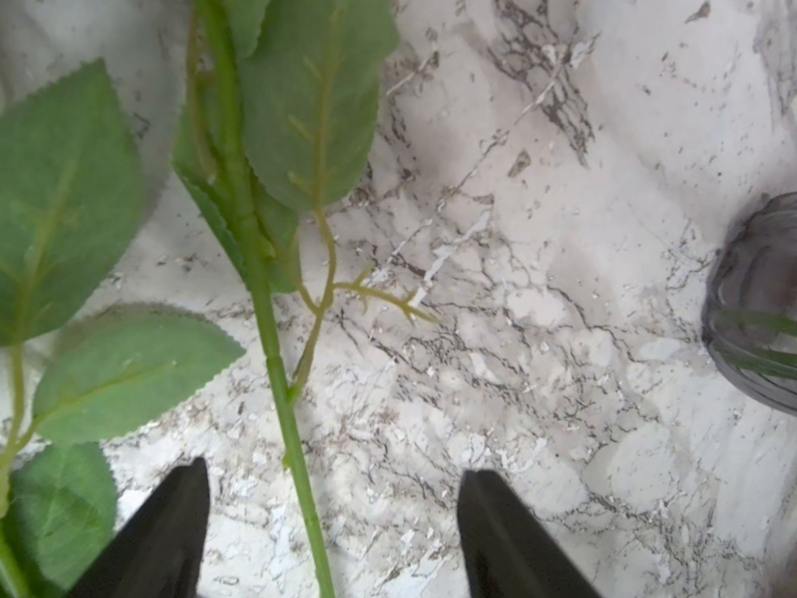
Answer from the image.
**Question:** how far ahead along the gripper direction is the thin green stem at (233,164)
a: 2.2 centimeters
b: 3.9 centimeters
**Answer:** b

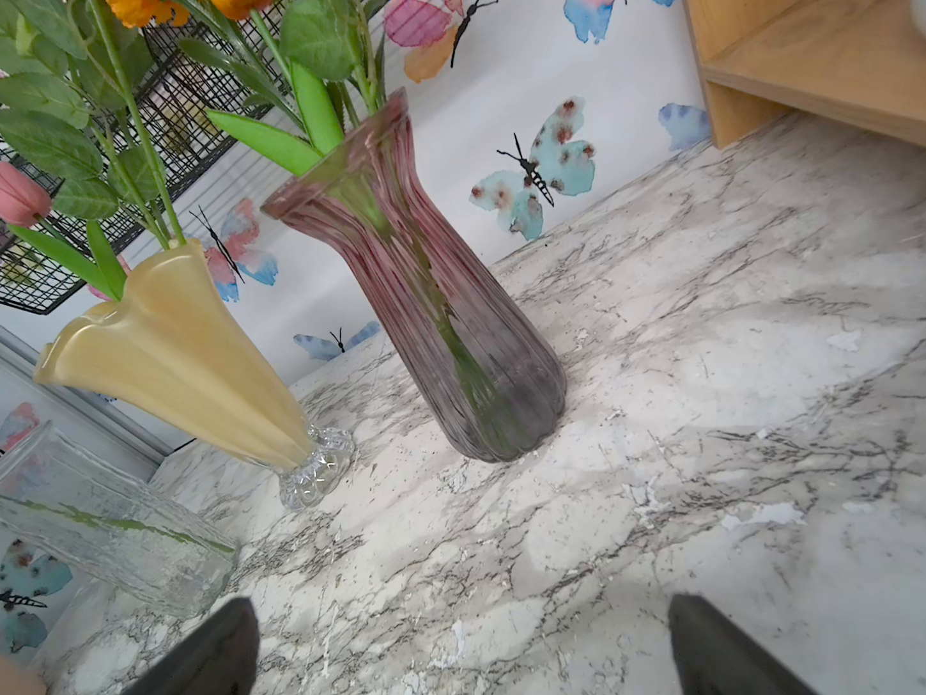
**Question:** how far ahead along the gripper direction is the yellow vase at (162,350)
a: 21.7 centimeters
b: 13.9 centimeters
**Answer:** a

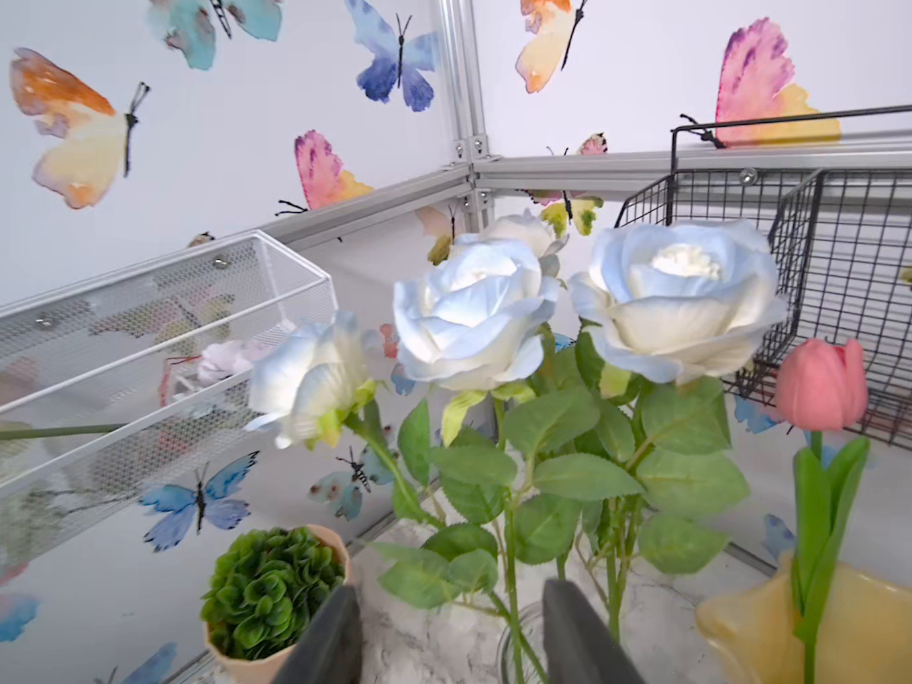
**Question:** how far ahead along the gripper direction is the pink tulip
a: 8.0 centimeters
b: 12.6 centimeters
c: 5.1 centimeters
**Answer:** b

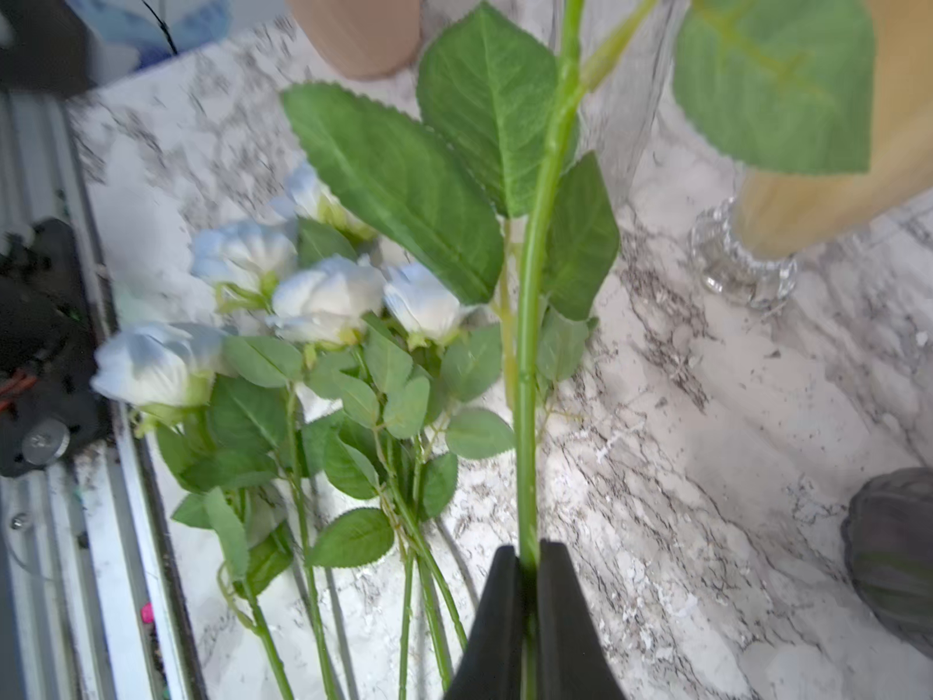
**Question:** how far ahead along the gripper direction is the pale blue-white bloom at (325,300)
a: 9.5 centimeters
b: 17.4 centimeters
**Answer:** b

